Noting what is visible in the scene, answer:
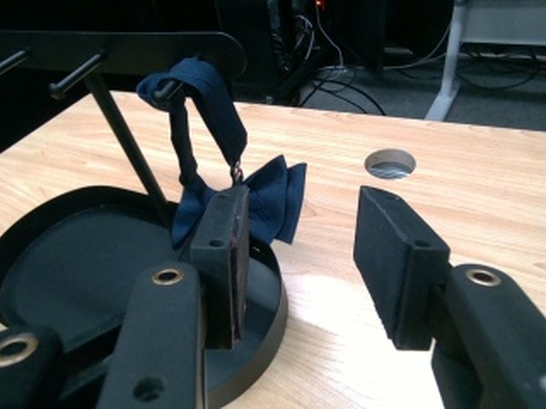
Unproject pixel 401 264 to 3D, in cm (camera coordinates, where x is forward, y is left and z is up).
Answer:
(7.5, -2.6, -1.2)

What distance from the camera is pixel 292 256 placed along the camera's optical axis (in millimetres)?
314

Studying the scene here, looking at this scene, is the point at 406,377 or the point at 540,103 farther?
the point at 540,103

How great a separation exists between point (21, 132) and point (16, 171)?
626 mm

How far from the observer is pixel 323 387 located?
0.234m

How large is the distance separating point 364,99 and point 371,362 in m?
1.579

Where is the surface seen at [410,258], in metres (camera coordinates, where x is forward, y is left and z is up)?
(0.073, -0.027, -0.011)

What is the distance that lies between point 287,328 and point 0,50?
0.914ft

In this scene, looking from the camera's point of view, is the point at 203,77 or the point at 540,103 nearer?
the point at 203,77

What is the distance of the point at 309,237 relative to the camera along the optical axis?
32.6 centimetres

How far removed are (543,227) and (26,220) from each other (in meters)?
0.472

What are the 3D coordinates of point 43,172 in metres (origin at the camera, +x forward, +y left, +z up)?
(0.492, 0.307, 0.042)

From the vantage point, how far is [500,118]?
1405 mm

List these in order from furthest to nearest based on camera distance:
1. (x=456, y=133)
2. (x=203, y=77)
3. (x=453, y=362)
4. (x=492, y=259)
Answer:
(x=456, y=133), (x=492, y=259), (x=203, y=77), (x=453, y=362)

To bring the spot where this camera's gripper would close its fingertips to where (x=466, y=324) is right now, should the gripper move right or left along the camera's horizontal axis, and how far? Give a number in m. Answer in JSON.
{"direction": "right", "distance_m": 0.023}

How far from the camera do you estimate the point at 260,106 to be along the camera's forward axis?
1.675 ft

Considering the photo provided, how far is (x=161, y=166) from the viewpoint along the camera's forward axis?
45.2 centimetres

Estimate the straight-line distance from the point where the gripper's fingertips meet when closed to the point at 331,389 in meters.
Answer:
0.166

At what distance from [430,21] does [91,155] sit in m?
1.691

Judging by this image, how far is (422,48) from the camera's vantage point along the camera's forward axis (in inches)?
69.87

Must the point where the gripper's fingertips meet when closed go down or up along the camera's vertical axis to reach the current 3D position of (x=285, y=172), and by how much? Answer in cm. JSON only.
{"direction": "up", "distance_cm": 2.3}

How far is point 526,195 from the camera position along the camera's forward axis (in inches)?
12.41

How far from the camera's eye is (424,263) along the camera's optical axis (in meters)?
0.072

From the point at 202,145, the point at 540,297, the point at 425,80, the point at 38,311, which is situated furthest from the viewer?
the point at 425,80

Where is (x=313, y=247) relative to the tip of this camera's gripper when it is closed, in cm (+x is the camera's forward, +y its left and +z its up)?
(20.4, -2.5, -3.1)

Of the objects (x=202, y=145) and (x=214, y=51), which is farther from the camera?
(x=202, y=145)

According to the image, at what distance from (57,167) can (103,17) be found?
3.127ft
